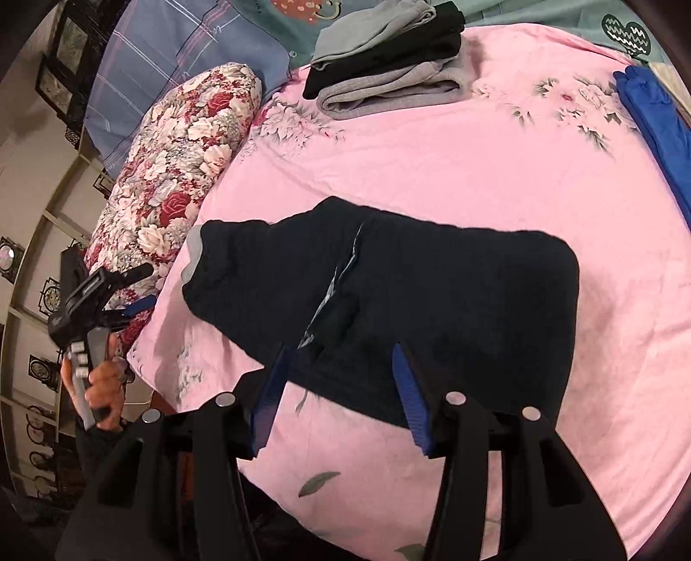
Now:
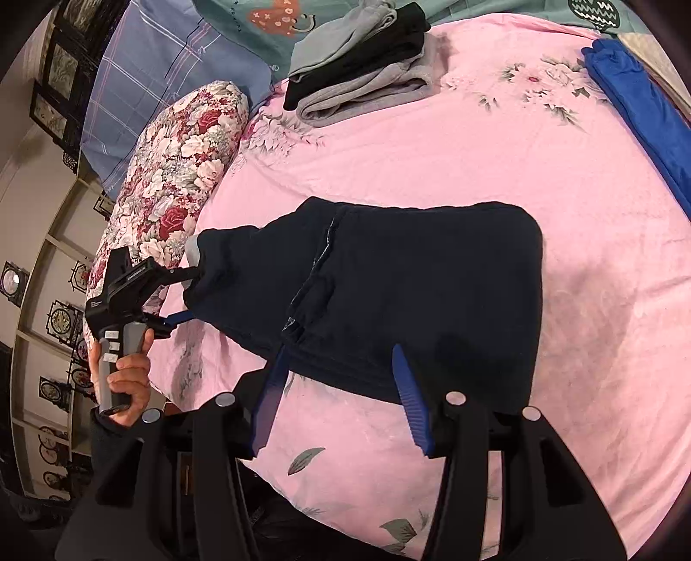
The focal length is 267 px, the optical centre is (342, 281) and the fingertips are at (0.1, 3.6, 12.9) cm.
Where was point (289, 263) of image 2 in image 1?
[306, 270]
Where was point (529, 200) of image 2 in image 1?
[562, 228]
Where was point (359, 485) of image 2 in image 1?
[375, 512]
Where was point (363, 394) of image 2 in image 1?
[384, 420]
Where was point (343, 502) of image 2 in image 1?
[356, 527]
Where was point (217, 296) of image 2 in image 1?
[219, 294]
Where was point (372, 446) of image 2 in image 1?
[391, 474]
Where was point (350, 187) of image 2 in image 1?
[373, 190]
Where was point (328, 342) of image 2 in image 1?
[350, 364]
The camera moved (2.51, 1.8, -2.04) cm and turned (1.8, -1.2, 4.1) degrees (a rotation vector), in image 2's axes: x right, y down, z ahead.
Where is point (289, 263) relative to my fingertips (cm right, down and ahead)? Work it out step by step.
Same point in image 1: (306, 270)
Lens distortion: small
Without the rotation = (306, 270) rotated by (-1.8, 1.2, -4.1) degrees = (311, 281)
Disparity in x = 311 - 289 = 22 px
Pixels from centre = 311 - 342 = -31 px
Depth = (focal length * move right - pixels from centre * move ahead) / disparity = (267 * 2.51 - (-31) * (-2.04)) / 22 = (670.17 - 63.24) / 22 = 606.93 / 22 = 27.6 cm
Right of the camera = (x - centre x) * depth / focal length = (289 - 342) * 27.6 / 267 = -5.5 cm
Down from the camera = (y - centre y) * depth / focal length = (263 - 281) * 27.6 / 267 = -1.9 cm
From the fingertips = (right, down, depth) - fingertips = (-5.5, -1.9, 27.6) - (0.1, 3.6, 12.9) = (-5.6, -5.5, 14.7) cm
Would closing now pinch that exact spot? no
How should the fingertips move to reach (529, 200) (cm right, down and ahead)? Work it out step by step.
Same point in image 1: (562, 228)
Lens distortion: too large to triangulate
Depth: about 19.1 cm
Right of the camera: about 17.0 cm
Down from the camera: about -7.4 cm
From the fingertips = (right, down, depth) - fingertips = (17.0, -7.4, 19.1) - (0.1, 3.6, 12.9) = (16.9, -11.0, 6.2) cm
Would closing now pinch that exact spot? no
